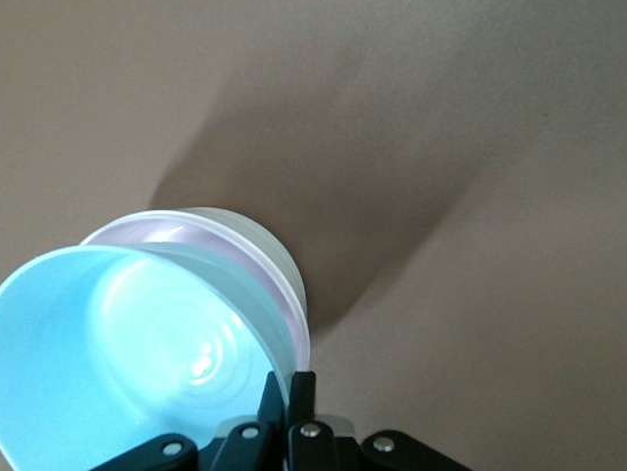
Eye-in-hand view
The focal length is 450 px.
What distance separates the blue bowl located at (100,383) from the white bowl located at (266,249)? Around 95 mm
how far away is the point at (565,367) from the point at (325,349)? Around 125 mm
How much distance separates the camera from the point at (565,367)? Around 224 mm
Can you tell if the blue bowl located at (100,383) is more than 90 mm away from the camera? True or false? True
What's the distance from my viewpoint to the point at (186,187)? Around 234 mm
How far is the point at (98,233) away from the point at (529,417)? Around 245 mm
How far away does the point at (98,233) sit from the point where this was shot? Around 218 mm
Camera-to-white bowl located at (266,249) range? Around 209 mm
